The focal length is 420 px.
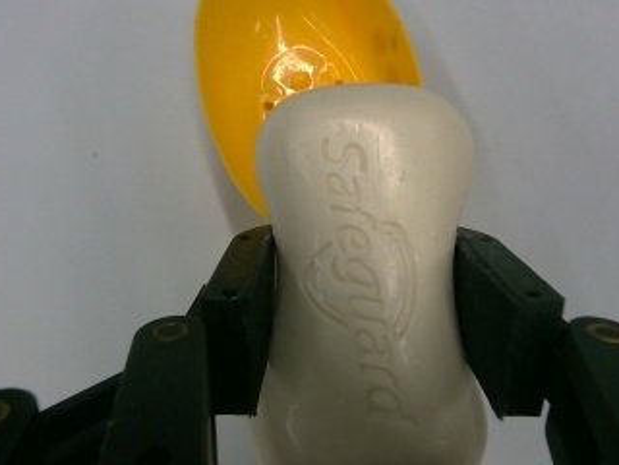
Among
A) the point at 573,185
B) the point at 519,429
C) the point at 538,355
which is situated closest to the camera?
the point at 538,355

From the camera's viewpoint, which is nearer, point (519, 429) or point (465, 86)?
point (519, 429)

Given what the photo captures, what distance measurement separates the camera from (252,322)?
7.6 cm

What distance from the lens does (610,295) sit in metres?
0.184

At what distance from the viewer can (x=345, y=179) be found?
8.0 cm

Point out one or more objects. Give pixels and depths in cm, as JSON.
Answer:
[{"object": "soap", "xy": [366, 262], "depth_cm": 7.9}, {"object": "orange bowl", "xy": [302, 66], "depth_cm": 15.8}]

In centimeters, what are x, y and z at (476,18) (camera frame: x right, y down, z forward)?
(8.5, -10.9, 21.0)

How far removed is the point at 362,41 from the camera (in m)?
0.158

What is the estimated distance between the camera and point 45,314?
0.182 metres

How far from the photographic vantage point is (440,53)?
20.6cm

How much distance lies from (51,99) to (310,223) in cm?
18.0

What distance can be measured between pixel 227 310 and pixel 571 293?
173 millimetres

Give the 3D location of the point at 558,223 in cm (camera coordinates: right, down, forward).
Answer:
(11.5, -0.4, 19.0)

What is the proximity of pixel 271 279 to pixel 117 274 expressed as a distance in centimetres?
12.0

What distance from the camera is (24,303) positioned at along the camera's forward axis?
0.599 feet

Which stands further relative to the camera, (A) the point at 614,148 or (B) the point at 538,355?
(A) the point at 614,148

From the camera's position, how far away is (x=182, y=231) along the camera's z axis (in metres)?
0.189

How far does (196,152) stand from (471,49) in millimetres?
144
